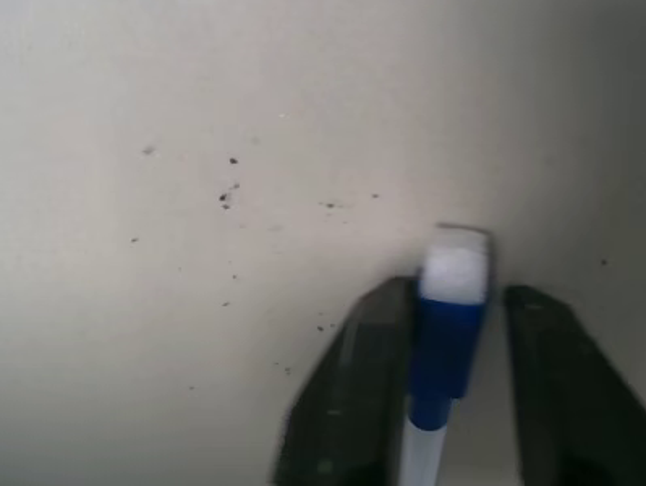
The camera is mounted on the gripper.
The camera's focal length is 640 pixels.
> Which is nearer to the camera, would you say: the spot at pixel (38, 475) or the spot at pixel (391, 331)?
spot at pixel (391, 331)
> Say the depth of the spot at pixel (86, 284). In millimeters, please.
126
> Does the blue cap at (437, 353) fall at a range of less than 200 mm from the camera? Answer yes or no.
Yes
